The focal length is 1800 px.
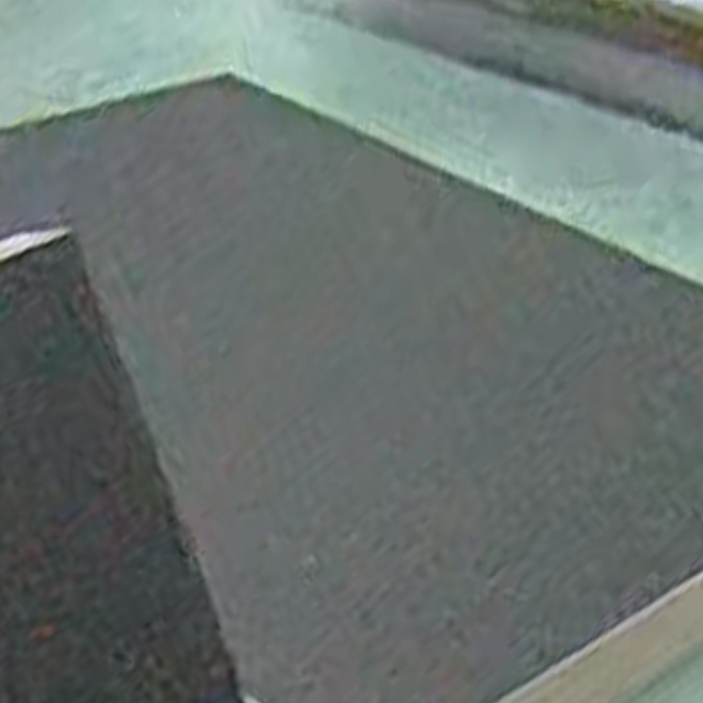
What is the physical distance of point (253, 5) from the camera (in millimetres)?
1328

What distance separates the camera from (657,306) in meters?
0.876

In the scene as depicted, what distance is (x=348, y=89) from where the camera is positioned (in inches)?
46.74

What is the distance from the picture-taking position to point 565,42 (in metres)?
1.235

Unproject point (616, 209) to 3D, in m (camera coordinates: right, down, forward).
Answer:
(0.163, -0.087, 1.113)

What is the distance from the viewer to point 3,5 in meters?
1.324

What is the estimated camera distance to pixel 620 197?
111.0 cm

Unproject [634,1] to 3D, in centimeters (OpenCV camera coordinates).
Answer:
(18.1, -22.3, 116.8)

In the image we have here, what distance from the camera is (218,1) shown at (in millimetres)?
1337

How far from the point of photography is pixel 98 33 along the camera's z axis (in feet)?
4.216

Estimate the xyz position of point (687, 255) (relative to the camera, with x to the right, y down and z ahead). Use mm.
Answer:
(204, -58, 1094)

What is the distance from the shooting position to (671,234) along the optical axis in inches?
43.20

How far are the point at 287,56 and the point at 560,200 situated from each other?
0.225 meters
